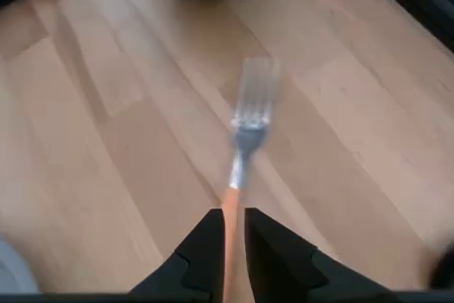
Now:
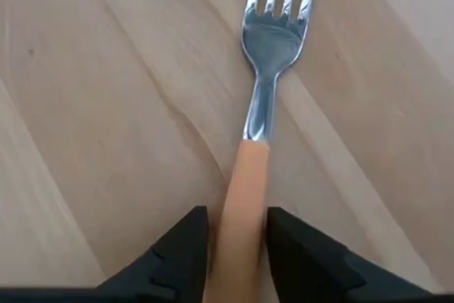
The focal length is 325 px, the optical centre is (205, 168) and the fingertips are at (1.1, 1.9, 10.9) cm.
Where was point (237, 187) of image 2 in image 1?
[225, 212]
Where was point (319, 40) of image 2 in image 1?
[277, 133]
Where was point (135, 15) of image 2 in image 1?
[179, 125]
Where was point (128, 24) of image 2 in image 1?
[176, 130]
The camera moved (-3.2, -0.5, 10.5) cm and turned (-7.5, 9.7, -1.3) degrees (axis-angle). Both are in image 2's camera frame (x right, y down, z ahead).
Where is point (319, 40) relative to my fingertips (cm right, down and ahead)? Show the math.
Same point in image 1: (277, 133)
Lens distortion: small
Without the rotation = (277, 133) rotated by (7.5, -9.7, 1.3) degrees = (223, 91)
Disparity in x = 223 - 319 = -96 px
Pixels from centre = 223 - 205 = 18 px
Depth = (focal length * move right - pixels from centre * move ahead) / disparity = (325 * (-3.2) - 18 * 10.5) / (-96) = (-1040 - 189) / (-96) = -1229 / (-96) = 12.8 cm
Right of the camera = (x - centre x) * depth / focal length = (319 - 205) * 12.8 / 325 = 4.5 cm
Down from the camera = (y - centre y) * depth / focal length = (40 - 168) * 12.8 / 325 = -5.0 cm
From the fingertips = (right, down, depth) - fingertips = (4.5, -5.0, 12.8) - (1.1, 1.9, 10.9) = (3.4, -6.9, 1.9) cm
Between the fingers? no
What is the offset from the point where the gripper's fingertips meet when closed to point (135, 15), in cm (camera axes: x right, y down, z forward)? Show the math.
Same point in image 1: (179, 125)
Lens distortion: small
Without the rotation = (179, 125) rotated by (7.5, -9.7, 1.3) degrees = (122, 77)
Disparity in y = 77 - 15 = 62 px
Pixels from centre = 77 - 168 = -91 px
Depth = (focal length * move down - pixels from centre * move ahead) / disparity = (325 * (-0.5) - (-91) * 10.5) / 62 = (-162.5 - (-955.5)) / 62 = 793 / 62 = 12.8 cm
Right of the camera = (x - centre x) * depth / focal length = (135 - 205) * 12.8 / 325 = -2.8 cm
Down from the camera = (y - centre y) * depth / focal length = (15 - 168) * 12.8 / 325 = -6.0 cm
From the fingertips = (right, down, depth) - fingertips = (-2.8, -6.0, 12.8) - (1.1, 1.9, 10.9) = (-3.9, -7.9, 1.9) cm
Between the fingers? no
